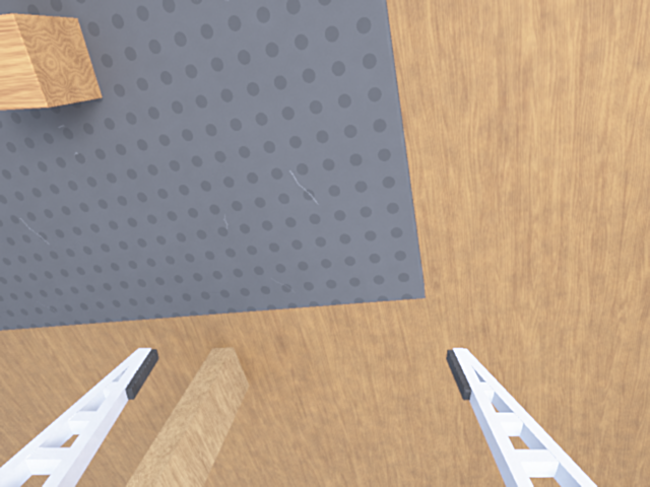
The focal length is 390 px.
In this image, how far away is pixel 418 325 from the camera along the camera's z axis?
145.5cm

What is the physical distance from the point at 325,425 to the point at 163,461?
2.609 ft

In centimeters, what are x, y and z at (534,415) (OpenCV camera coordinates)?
(84.1, 69.0, 155.2)

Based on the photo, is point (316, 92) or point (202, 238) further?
point (202, 238)

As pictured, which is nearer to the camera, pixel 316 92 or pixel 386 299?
pixel 316 92

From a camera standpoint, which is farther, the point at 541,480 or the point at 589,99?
the point at 541,480

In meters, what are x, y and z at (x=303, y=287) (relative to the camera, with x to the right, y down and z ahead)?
(-0.019, 0.039, 0.342)

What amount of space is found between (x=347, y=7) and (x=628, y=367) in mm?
1661

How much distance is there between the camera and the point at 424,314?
1428 mm

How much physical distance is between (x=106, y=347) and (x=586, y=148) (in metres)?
2.076

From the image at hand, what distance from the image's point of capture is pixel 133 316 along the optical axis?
398mm

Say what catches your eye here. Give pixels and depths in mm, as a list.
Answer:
- cube (44, 63): 246 mm

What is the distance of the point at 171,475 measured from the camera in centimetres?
122.7

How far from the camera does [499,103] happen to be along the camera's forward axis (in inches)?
42.02

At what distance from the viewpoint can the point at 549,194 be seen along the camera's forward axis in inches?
45.35

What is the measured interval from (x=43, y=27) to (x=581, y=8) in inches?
45.14

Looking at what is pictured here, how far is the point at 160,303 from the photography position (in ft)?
1.255

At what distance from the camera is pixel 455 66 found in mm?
1045
